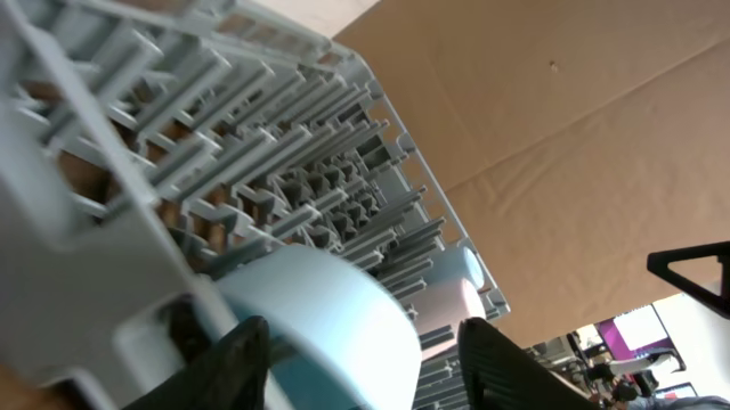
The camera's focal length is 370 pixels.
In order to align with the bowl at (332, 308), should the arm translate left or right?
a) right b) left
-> b) left
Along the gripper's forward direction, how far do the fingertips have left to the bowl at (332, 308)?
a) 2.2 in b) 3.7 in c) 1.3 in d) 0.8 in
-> a) 2.2 in
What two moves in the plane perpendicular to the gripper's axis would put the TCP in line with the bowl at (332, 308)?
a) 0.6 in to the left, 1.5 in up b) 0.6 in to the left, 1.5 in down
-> b) 0.6 in to the left, 1.5 in down
